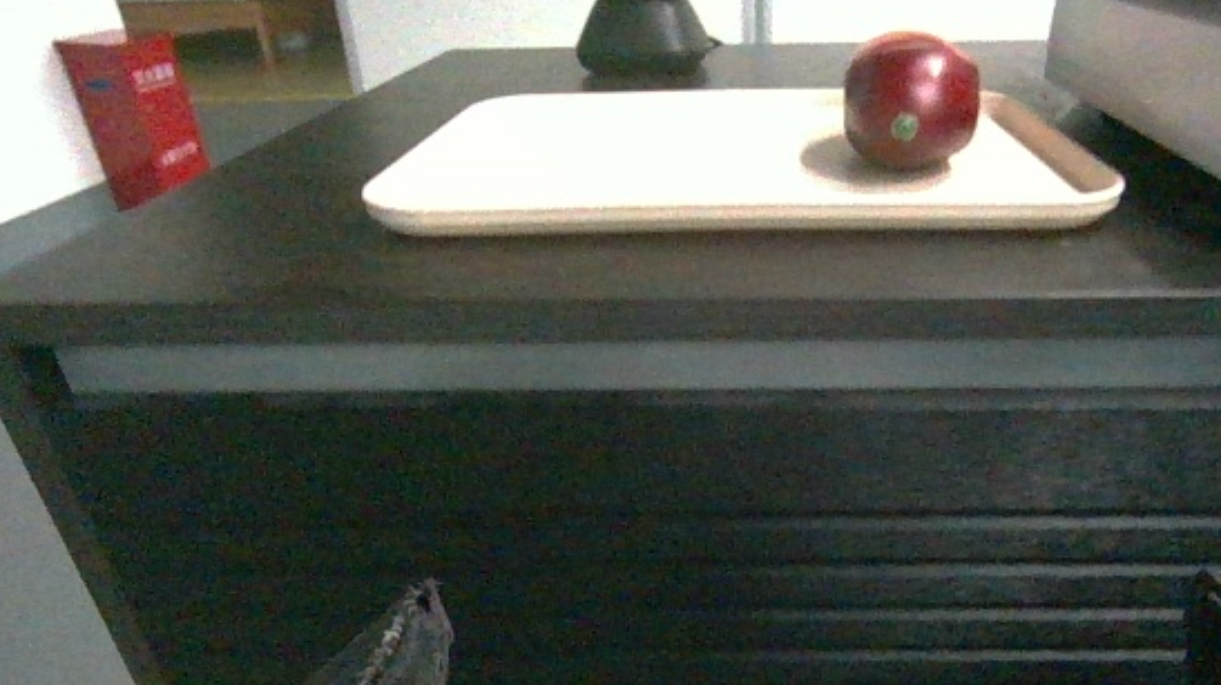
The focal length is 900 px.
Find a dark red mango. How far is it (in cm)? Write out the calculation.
Position in the image: (907, 97)
Opposite edges: (912, 32), (912, 170)
Apparent size = 170 - 32 = 138 px
Physical size ≈ 6.2 cm
Distance from the camera = focal length · physical size / apparent size = 900 · 6.2 / 138 = 40.4 cm
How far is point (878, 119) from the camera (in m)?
0.386
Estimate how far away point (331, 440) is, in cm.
32.5
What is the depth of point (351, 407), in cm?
31.9
